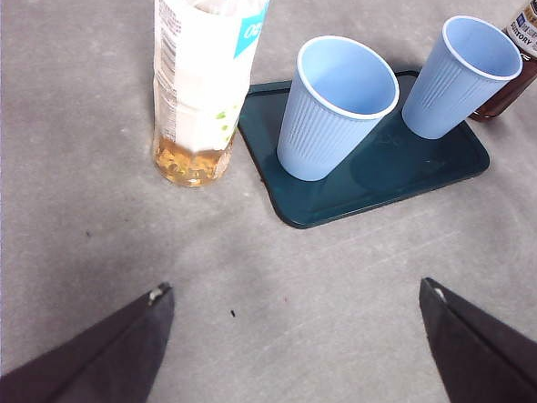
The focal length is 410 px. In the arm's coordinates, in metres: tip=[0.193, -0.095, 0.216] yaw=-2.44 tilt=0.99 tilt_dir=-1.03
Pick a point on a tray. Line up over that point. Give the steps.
Tray: pixel (395, 165)
Where the gripper would land: (229, 402)
Error right in the picture ≈ 0.150 m
Error up in the picture ≈ 0.227 m
Picture right, in the arm's axes = (cos(yaw), sin(yaw)) = (cos(-2.44), sin(-2.44)) = (-0.764, -0.645)
Picture up, in the arm's axes = (-sin(yaw), cos(yaw)) = (0.645, -0.764)
Move = error right × picture right + error up × picture up = 0.150 × (-0.764, -0.645) + 0.227 × (0.645, -0.764) = (0.032, -0.270) m
New position = tip + move = (0.193, -0.095) + (0.032, -0.270) = (0.225, -0.365) m
Length of the move = √(0.032² + (-0.270)²) = 0.272 m
Lined up before moving (within 0.02 m)? 0.272 ≥ 0.02, so no
